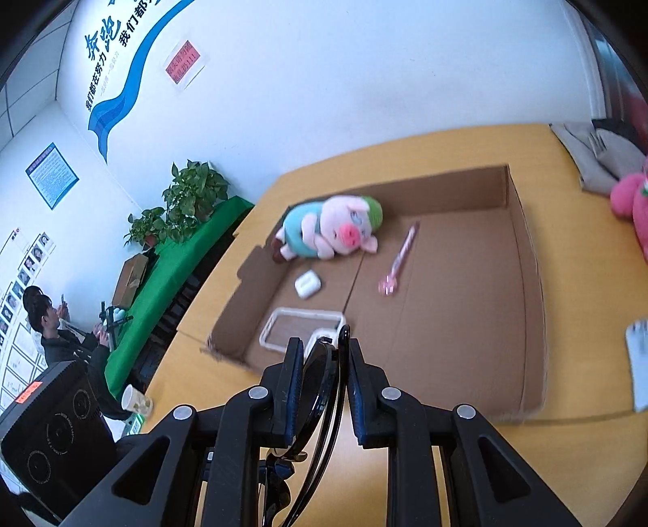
Of the open cardboard box near (x=523, y=260) and the point at (x=424, y=126), which is a longer way from the camera?
Farther: the point at (x=424, y=126)

Depth to the pig plush near (x=332, y=231), please.
I'd say 15.6 inches.

Which of the two, the small white case near (x=307, y=284) or the point at (x=124, y=198), is further from the camera?
Probably the point at (x=124, y=198).

Tell me the distance from the viewpoint to the sunglasses near (x=324, y=389).
Approximately 3.8 inches.

